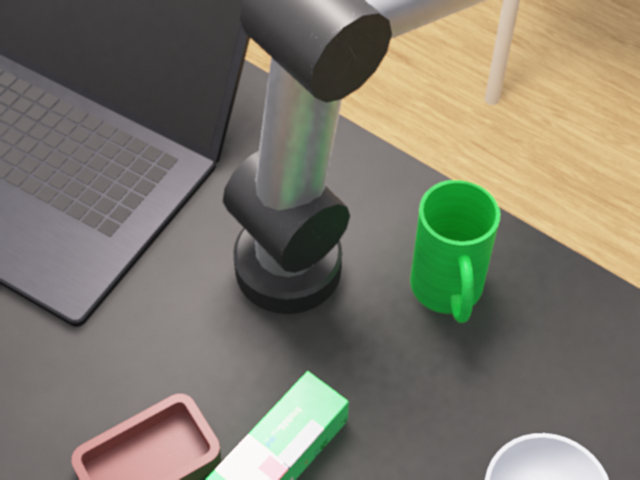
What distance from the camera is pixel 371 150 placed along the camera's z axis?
1.12 m

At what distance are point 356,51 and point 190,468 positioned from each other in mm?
368

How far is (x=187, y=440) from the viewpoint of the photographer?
940mm

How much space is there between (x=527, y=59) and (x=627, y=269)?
500mm

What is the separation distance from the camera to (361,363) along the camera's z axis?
986 millimetres

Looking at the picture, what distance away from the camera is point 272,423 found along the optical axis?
0.91 meters

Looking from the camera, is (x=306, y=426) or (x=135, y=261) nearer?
(x=306, y=426)

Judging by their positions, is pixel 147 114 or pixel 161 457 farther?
pixel 147 114

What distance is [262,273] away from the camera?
3.275ft

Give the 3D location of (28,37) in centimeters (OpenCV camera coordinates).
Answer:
(-30.6, -21.3, 115.5)

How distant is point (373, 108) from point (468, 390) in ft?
3.81

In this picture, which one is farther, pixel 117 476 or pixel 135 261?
pixel 135 261

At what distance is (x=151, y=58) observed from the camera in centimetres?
109.2

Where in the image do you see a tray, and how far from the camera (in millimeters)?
(152,446), 937 millimeters

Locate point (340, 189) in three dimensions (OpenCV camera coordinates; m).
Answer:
(0.020, -0.050, 1.096)

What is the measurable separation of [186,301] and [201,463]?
0.568 feet

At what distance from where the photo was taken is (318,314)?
101.5cm

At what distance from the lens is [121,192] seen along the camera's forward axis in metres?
1.08
